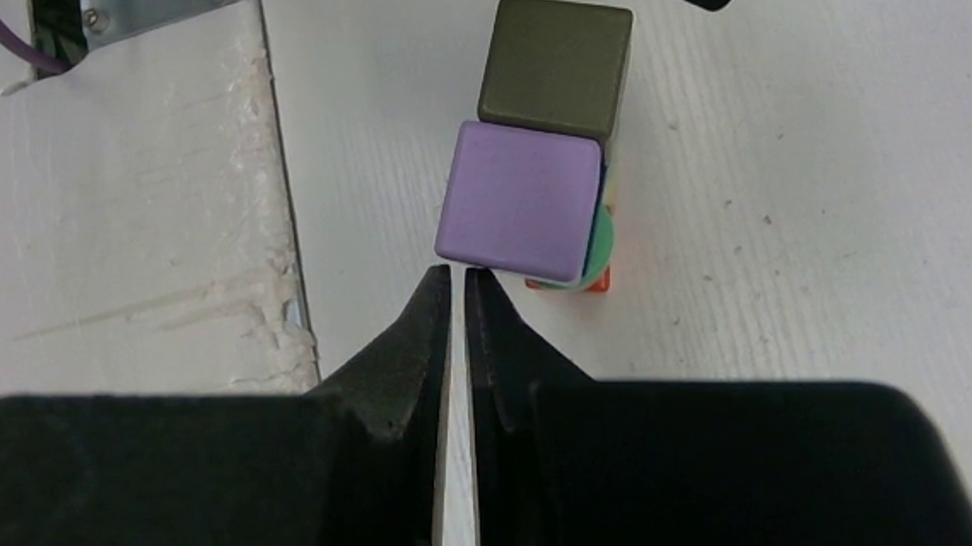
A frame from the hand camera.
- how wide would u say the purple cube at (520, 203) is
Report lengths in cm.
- Around 3.0cm
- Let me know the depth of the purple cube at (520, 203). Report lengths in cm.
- Around 13.6cm
